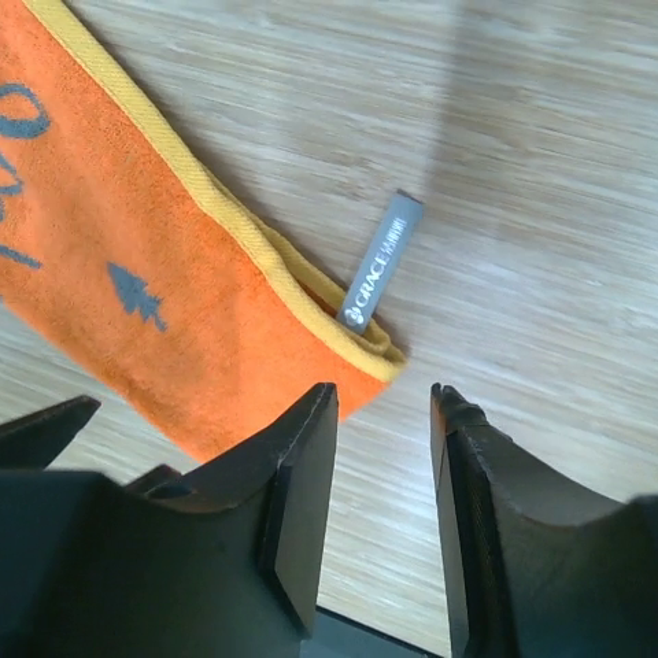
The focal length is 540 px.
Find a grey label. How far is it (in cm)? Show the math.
Position in the image: (403, 215)
Edges: (347, 327), (412, 197)
Span in the image = √((412 - 347)² + (327 - 197)²) = 145 px
Physical span ≈ 5.7 cm
Depth = focal length · physical span / span in the image = 540 · 5.7 / 145 = 21.2 cm
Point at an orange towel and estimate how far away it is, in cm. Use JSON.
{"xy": [89, 218], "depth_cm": 22.6}
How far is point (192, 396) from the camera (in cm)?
25.9
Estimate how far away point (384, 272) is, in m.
0.21
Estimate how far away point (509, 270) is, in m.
0.19
